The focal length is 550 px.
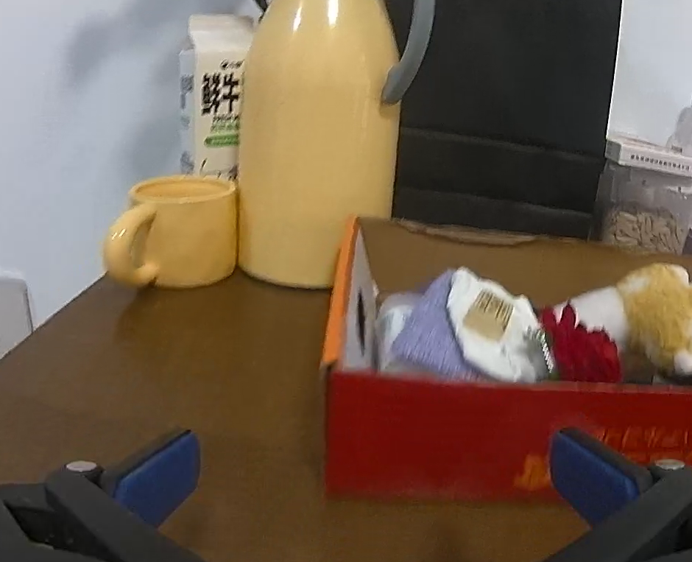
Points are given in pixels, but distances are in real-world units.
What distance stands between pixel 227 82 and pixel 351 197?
18.1cm

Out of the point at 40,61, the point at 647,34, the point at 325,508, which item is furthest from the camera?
the point at 40,61

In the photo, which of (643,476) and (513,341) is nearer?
(643,476)

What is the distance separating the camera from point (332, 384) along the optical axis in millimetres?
215

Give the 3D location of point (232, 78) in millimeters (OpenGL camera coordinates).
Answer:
(-112, 196, -502)

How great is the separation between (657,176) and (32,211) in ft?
2.861

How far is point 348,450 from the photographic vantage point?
0.228 metres

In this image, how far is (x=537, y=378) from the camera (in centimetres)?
25.9

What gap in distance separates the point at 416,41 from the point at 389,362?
0.254m

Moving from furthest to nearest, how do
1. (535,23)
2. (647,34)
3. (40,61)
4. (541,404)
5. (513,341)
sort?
1. (40,61)
2. (647,34)
3. (535,23)
4. (513,341)
5. (541,404)

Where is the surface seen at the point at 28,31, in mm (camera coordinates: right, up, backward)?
(-489, 382, -676)

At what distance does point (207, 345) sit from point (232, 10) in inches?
18.88

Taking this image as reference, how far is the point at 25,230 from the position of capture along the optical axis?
0.792 metres

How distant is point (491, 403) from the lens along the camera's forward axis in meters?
0.212

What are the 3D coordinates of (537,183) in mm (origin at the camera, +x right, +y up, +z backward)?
(203, 105, -557)

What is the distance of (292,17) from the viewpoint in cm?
40.6

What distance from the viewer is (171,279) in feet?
1.484

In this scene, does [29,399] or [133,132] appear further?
[133,132]

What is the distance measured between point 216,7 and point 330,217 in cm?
39.2

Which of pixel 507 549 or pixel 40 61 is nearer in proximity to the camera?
pixel 507 549

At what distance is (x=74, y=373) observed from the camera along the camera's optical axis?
32.3 centimetres

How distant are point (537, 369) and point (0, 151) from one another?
0.858m

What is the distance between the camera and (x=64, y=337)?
363 millimetres
